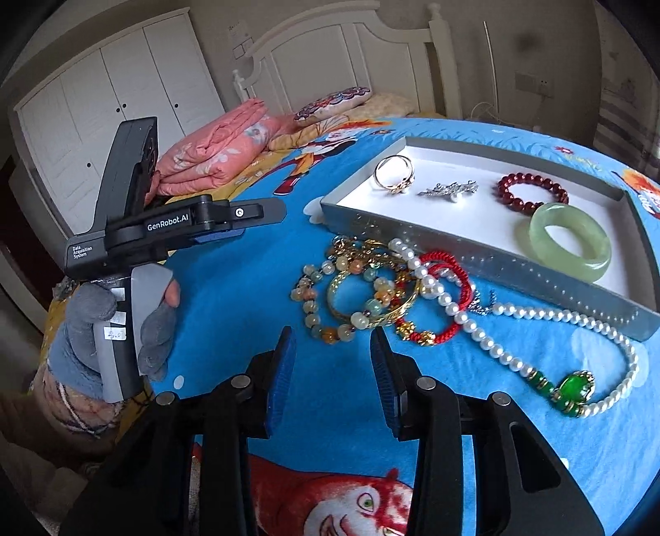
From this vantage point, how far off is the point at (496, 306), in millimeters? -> 129 mm or so.
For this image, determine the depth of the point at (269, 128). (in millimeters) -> Depth: 1103 mm.
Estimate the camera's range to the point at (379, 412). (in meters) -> The point at (379, 412) sits about 0.115 m away.
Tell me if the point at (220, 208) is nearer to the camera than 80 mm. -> No
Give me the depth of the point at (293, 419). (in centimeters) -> Roughly 12.4 cm from the viewpoint.
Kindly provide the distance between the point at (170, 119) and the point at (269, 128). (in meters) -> Approximately 1.234 m.
